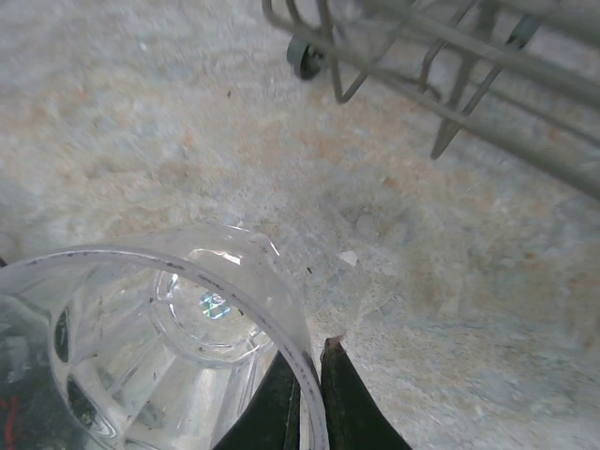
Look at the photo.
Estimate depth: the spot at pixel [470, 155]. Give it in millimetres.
233

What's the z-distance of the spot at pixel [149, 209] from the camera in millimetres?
270

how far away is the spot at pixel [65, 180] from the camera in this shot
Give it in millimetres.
291

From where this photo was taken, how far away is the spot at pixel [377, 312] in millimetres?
223

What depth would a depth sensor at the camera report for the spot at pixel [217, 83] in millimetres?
282

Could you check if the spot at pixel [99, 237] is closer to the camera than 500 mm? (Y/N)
Y

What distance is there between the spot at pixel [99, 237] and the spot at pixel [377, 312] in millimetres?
208

